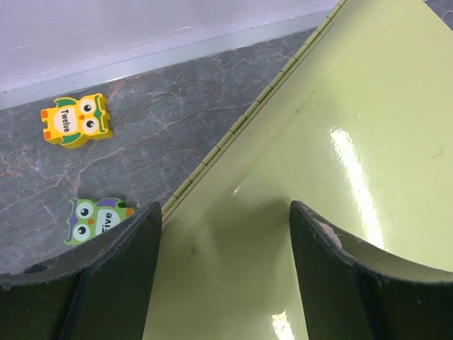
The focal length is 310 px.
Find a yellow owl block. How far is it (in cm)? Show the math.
Position in the image: (77, 120)
Edges: (47, 126), (109, 116)
Apparent size = sqrt((109 - 47)^2 + (126 - 116)^2) = 63 px
Real size: about 6.6 cm
Distance from the camera = focal length * real size / apparent size = 310 * 6.6 / 63 = 32.5 cm
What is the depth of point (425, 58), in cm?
16.8
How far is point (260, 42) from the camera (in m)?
0.38
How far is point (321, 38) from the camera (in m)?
0.17
